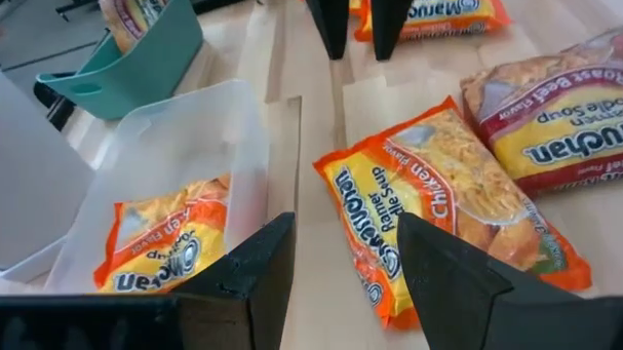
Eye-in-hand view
Suppose the camera sits at the origin with axes x right, y forward, z up. Where, in centimeters, is the packet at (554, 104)?
(15.8, 21.9, 4.3)
